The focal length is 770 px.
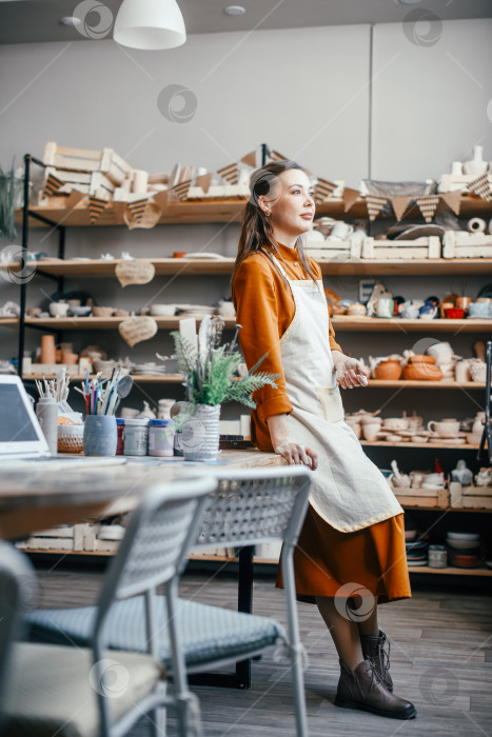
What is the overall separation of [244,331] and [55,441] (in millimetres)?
581

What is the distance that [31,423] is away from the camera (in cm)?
179

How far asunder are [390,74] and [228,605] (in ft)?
10.5

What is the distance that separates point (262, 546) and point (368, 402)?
1.08 meters

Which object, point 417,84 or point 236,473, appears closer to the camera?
point 236,473

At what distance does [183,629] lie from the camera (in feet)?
4.35

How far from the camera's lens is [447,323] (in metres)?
4.11

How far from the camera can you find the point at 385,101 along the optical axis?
15.1 ft

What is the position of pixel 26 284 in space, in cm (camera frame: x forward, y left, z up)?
(489, 140, 53)

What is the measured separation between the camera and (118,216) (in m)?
4.53

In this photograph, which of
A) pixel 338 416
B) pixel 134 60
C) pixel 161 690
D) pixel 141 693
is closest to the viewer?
pixel 141 693

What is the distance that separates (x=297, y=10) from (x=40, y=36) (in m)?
1.72

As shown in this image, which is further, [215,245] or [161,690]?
[215,245]

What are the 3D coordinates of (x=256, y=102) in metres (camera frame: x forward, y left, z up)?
(4.77, -0.07, 1.65)

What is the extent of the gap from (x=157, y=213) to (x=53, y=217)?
2.35 feet

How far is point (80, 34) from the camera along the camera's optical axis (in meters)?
4.96

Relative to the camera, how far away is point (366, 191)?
167 inches

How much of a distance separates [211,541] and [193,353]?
1.94ft

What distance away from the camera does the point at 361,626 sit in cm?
223

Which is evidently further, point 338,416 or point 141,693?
point 338,416

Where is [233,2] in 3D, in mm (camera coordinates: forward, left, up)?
(4469, 74, 2130)

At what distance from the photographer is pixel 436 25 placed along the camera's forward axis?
15.0 feet

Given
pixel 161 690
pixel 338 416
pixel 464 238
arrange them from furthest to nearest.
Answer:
pixel 464 238, pixel 338 416, pixel 161 690
